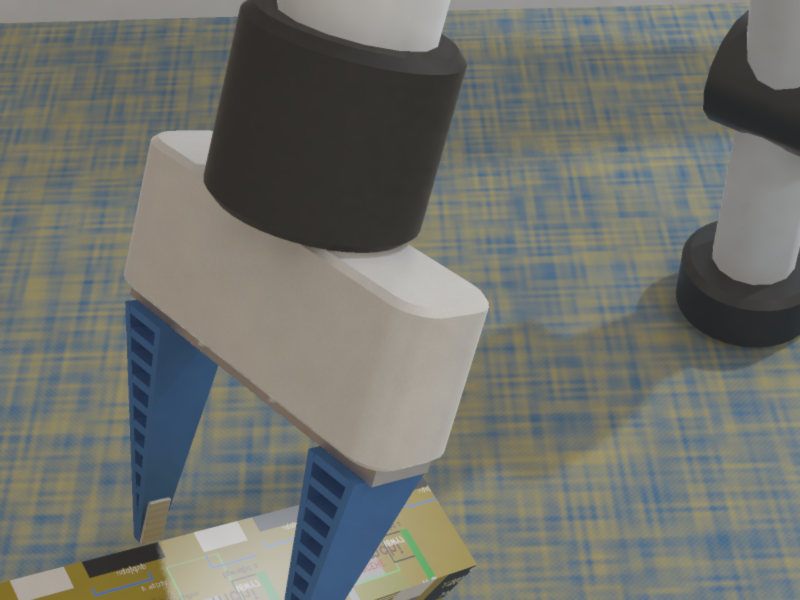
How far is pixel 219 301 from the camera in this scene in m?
0.409

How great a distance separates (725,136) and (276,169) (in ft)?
1.960

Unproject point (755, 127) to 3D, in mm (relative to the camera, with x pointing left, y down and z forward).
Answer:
(-171, -83, 691)

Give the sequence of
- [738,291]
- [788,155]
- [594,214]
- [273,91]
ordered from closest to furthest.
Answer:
[273,91] → [788,155] → [738,291] → [594,214]

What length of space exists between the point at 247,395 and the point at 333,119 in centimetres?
40.8

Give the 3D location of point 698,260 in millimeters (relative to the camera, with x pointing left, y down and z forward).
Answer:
(-161, -21, 773)

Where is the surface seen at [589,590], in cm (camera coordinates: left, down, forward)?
(-8.7, 13.4, 66.1)

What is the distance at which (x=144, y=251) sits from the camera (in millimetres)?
432

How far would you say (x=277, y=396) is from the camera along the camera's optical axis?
394 millimetres

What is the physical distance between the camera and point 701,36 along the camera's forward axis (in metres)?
0.994

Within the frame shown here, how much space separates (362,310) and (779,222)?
41.7 cm

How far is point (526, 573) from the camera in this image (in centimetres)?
66.8

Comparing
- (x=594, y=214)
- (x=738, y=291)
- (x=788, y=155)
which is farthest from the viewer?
(x=594, y=214)

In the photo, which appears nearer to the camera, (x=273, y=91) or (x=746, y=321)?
(x=273, y=91)

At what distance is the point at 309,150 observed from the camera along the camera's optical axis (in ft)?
1.193

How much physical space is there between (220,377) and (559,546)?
8.05 inches

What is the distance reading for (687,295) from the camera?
2.546 ft

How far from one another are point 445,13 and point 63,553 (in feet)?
1.307

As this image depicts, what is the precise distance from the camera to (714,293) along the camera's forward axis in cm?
75.7

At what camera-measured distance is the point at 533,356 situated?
2.528 ft

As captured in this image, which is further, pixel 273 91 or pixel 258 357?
pixel 258 357

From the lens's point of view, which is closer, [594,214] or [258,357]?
[258,357]
